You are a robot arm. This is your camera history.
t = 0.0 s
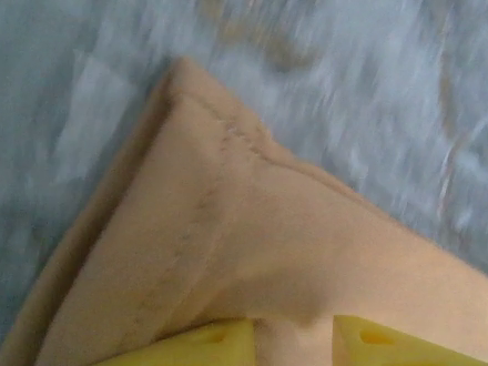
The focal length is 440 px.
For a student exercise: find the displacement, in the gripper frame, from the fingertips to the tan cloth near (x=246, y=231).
Left: 9 mm, up: 25 mm and forward: 3 mm.
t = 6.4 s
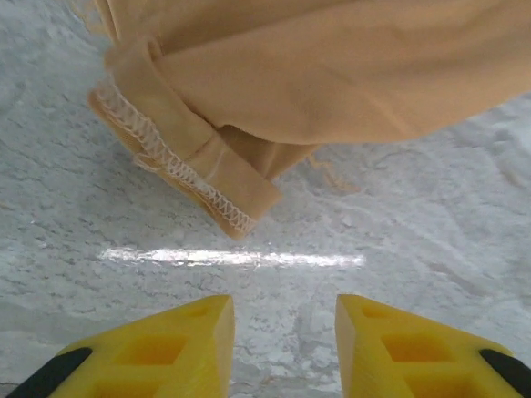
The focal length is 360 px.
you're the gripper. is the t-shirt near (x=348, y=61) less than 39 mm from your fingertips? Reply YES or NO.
NO.
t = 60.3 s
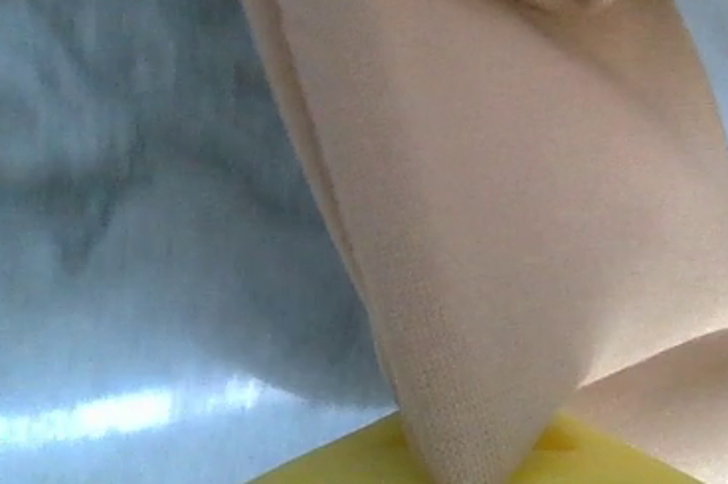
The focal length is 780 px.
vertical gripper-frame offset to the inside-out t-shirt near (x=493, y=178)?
Up: 33 mm.
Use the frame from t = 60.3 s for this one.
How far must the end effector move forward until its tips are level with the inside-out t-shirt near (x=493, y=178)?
Approx. 7 mm.
